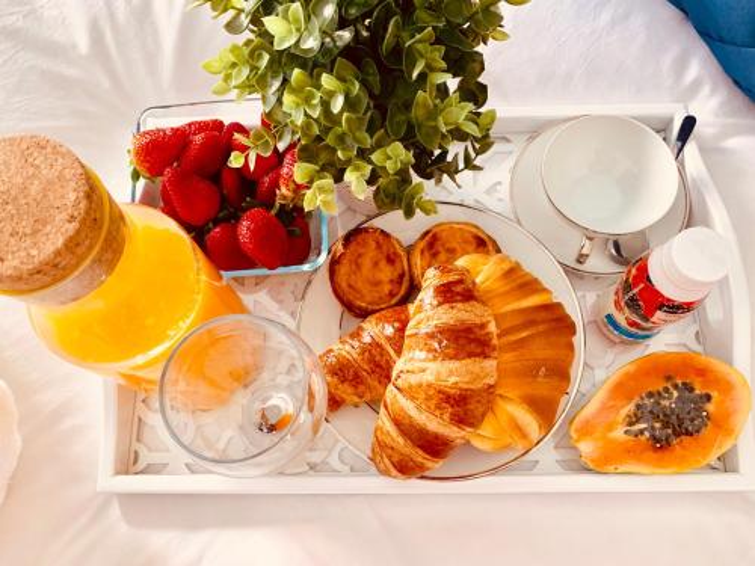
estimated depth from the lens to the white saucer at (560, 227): 84.3 centimetres
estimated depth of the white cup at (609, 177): 85.7 centimetres
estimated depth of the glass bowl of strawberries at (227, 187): 80.6 centimetres
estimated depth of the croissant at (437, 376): 73.5 centimetres
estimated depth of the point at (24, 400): 84.5 centimetres
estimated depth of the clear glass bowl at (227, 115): 89.6 centimetres
